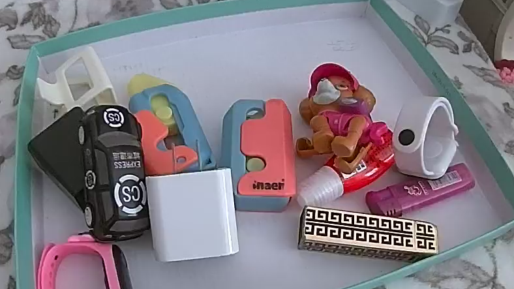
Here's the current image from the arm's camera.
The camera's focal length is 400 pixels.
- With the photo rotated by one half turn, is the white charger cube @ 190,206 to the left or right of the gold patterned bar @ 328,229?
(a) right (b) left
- a
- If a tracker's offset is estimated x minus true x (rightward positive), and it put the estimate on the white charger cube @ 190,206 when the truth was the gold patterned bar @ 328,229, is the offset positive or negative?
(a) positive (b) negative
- b
